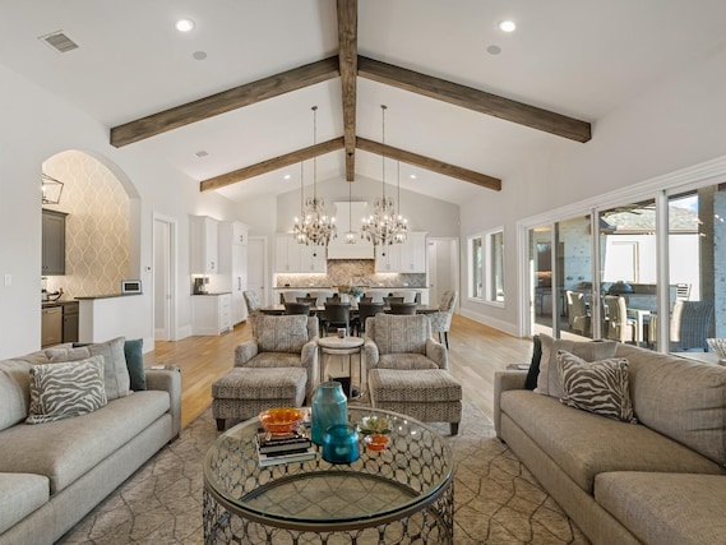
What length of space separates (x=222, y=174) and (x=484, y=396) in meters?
6.82

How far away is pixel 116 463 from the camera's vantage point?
2240 mm

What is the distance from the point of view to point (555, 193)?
6.39 metres

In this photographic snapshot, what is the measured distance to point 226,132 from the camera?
6568mm

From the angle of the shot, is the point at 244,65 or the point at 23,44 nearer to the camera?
the point at 23,44

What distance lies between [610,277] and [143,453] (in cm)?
534

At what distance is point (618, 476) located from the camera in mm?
1750

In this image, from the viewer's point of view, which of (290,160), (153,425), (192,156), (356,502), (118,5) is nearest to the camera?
(356,502)

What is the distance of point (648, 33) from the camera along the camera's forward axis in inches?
142

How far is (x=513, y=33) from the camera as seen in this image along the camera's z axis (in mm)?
4004

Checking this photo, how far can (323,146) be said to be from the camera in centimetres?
865

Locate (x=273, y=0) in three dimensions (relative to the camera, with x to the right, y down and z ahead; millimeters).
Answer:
(-820, -2482, 3789)

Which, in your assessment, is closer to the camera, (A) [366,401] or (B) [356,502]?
(B) [356,502]

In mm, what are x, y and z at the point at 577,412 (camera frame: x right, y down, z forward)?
(1218, 800, 2423)

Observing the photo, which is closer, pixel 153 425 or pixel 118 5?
pixel 153 425

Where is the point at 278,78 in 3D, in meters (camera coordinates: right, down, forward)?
(-1.09, -2.49, 5.33)

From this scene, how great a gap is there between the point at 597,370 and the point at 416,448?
3.91 ft

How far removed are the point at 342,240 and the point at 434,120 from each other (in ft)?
15.6

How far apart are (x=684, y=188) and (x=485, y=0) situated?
258cm

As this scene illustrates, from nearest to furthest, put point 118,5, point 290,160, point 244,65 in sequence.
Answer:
point 118,5
point 244,65
point 290,160

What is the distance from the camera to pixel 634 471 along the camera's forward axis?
5.99 feet

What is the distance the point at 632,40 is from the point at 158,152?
20.4ft

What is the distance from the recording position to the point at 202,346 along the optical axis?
679cm
